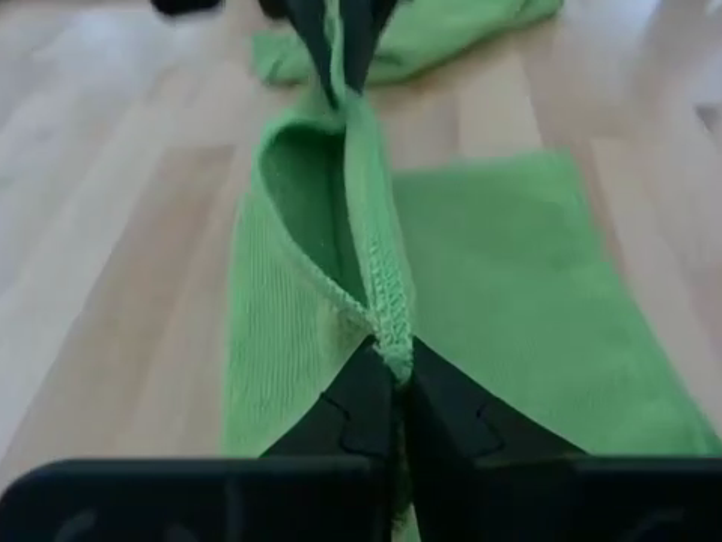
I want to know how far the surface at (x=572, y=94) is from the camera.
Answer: 32.5cm
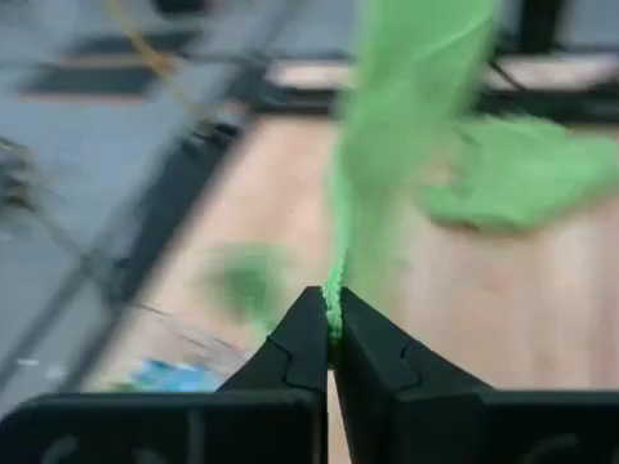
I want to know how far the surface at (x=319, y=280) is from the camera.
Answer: 53.6cm
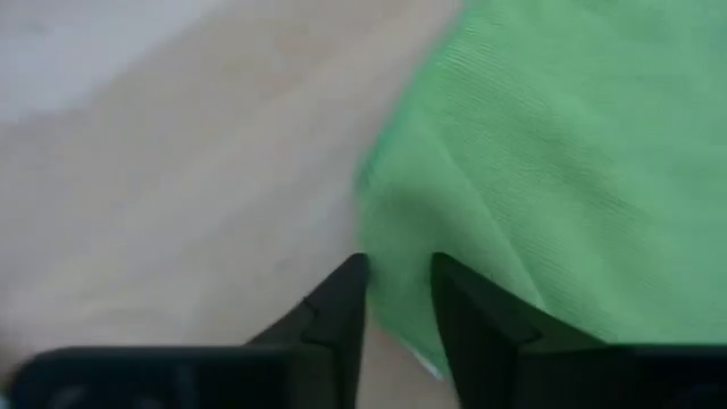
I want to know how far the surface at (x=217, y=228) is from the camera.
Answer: 12.4cm
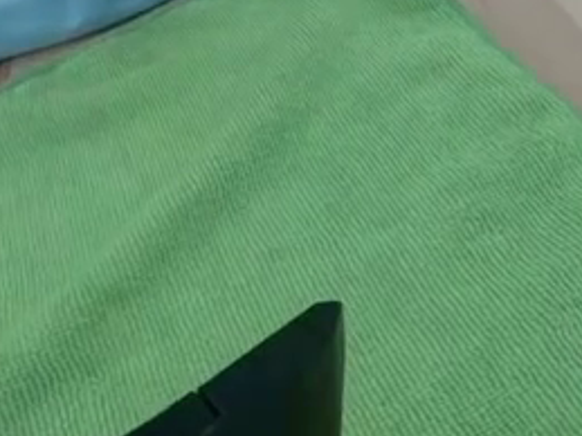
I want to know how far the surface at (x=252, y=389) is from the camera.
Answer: 7.6cm
